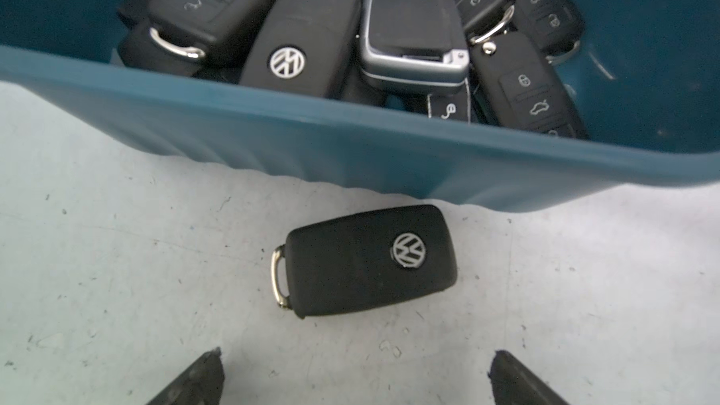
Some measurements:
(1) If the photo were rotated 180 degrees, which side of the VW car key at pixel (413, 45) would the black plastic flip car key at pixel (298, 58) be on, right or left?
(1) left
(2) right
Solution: 2
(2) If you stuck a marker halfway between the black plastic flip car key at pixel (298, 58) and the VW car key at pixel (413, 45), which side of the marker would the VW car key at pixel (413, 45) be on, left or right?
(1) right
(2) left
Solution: 1
